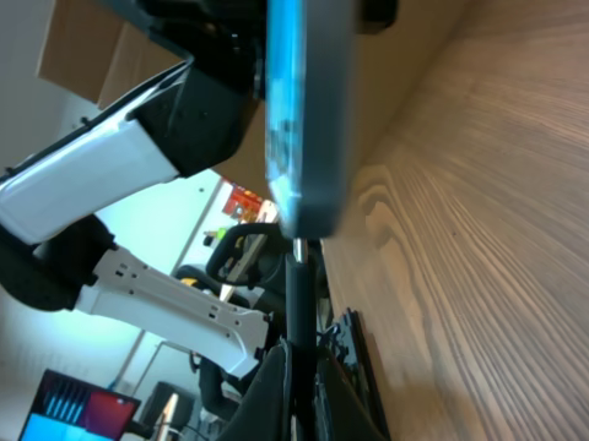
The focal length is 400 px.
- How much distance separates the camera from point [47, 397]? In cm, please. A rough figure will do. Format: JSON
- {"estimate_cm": 139}
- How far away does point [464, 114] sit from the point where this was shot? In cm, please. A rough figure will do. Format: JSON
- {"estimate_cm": 61}
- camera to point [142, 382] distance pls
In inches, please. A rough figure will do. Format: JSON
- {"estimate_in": 122}
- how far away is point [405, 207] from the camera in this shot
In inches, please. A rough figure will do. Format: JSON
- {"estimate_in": 25}
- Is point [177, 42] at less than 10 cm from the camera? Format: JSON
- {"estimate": false}
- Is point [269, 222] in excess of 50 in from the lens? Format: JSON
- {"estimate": true}
